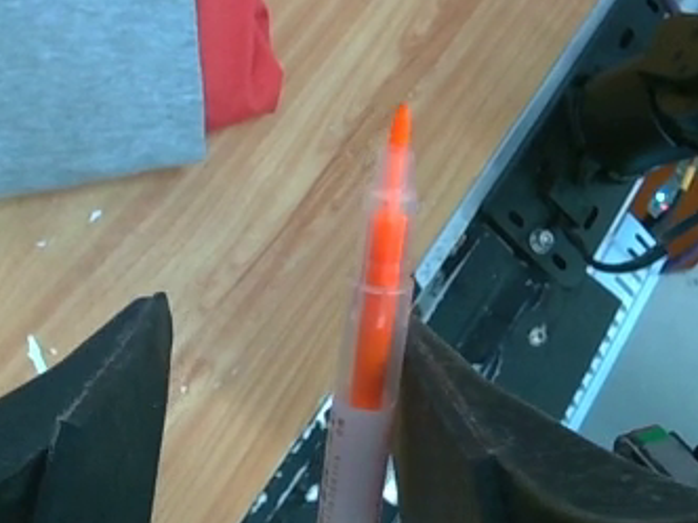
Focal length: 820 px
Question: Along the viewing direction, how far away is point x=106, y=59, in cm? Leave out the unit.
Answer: 32.9

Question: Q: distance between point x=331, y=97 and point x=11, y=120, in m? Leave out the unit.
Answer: 0.163

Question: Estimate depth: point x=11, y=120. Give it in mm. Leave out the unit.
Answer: 308

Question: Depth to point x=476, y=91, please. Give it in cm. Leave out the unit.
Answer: 45.5

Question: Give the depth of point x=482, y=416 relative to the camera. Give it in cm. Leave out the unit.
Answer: 9.6

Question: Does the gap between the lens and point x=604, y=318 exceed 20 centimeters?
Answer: yes

